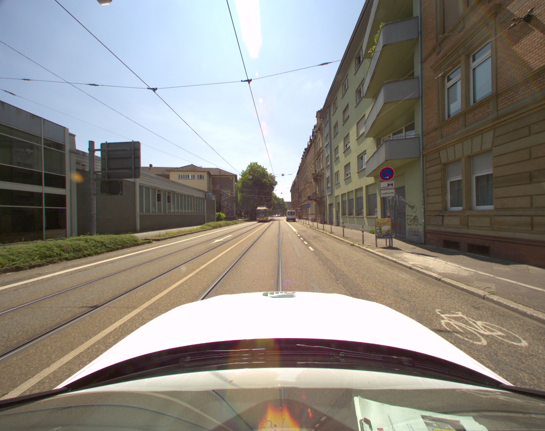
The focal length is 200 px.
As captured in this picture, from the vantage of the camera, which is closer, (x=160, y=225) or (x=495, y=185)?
(x=495, y=185)

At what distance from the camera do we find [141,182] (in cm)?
1983

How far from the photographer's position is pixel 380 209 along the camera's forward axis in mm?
13525

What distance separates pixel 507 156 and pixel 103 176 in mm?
21166

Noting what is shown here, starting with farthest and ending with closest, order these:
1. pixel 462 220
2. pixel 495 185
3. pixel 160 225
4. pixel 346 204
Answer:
pixel 160 225, pixel 346 204, pixel 462 220, pixel 495 185

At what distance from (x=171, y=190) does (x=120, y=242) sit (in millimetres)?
16216

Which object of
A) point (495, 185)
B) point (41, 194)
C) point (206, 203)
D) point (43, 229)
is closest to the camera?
point (495, 185)

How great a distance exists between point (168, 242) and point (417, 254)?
12.9 m

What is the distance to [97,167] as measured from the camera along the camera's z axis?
49.5ft

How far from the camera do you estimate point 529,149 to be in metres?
5.42

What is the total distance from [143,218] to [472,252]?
23811mm

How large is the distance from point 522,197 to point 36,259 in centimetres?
1500

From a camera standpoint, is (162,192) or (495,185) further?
(162,192)

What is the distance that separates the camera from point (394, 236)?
40.1ft

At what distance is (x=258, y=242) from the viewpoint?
1183 cm

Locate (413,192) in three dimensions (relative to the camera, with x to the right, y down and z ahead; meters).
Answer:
(6.78, -1.06, 10.11)

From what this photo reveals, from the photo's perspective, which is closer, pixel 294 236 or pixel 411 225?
pixel 411 225

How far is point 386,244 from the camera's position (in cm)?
976

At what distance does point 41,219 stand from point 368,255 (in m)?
17.5

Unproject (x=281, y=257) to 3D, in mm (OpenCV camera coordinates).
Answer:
(162, 1507, 7200)

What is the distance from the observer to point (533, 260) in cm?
532

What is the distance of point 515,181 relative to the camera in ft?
18.9

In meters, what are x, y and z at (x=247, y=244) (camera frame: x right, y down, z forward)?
(-1.57, 1.59, 11.02)
